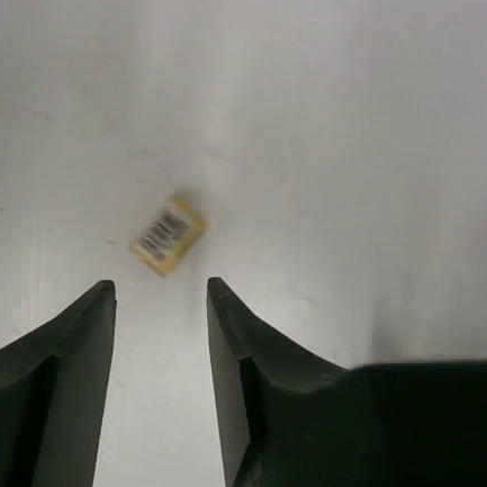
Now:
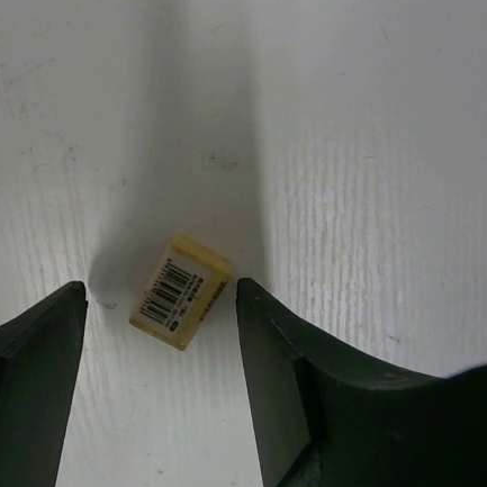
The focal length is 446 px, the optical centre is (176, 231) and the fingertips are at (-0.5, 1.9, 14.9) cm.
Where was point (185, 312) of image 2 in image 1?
[170, 248]
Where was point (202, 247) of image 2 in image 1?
[189, 210]
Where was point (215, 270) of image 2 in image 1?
[196, 223]
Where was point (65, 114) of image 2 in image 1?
[113, 97]
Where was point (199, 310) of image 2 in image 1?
[181, 249]
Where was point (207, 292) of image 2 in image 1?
[189, 236]
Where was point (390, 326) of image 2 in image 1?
[308, 291]
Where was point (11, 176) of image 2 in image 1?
[62, 132]
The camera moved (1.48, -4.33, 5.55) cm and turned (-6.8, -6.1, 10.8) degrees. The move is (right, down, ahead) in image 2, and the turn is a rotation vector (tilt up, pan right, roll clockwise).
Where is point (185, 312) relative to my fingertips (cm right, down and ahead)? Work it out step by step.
Match in image 1: (170, 248)
Lens distortion: small
Corrected for the turn = (170, 248) rotated by (6.8, 6.1, -10.8) degrees = (216, 192)
Shift in y = 192 - 312 = -120 px
Pixels from centre = 192 - 231 = -39 px
Depth = (focal length * move down - pixels from centre * move ahead) / shift = (446 * (-4.33) - (-39) * 5.55) / (-120) = (-1931.18 - (-216.45)) / (-120) = -1714.73 / (-120) = 14.3 cm
Right of the camera = (x - centre x) * depth / focal length = (185 - 176) * 14.3 / 446 = 0.3 cm
Down from the camera = (y - centre y) * depth / focal length = (312 - 231) * 14.3 / 446 = 2.6 cm
Offset = (right, down, depth) - fingertips = (0.3, 2.6, 14.3) - (-0.5, 1.9, 14.9) = (0.8, 0.7, -0.6) cm
Is that point where the fingertips would close? yes
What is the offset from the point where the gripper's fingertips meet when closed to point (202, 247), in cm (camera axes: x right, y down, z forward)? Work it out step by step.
Match in image 1: (189, 210)
Lens distortion: small
Corrected for the turn = (189, 210) rotated by (6.8, 6.1, -10.8) degrees = (228, 150)
Shift in y = 150 - 247 = -97 px
Pixels from centre = 150 - 231 = -81 px
Depth = (focal length * move down - pixels from centre * move ahead) / shift = (446 * (-4.33) - (-81) * 5.55) / (-97) = (-1931.18 - (-449.55)) / (-97) = -1481.63 / (-97) = 15.3 cm
Right of the camera = (x - centre x) * depth / focal length = (202 - 176) * 15.3 / 446 = 0.9 cm
Down from the camera = (y - centre y) * depth / focal length = (247 - 231) * 15.3 / 446 = 0.5 cm
Offset = (right, down, depth) - fingertips = (0.9, 0.5, 15.3) - (-0.5, 1.9, 14.9) = (1.4, -1.4, 0.4) cm
Is that point where the fingertips would close? maybe
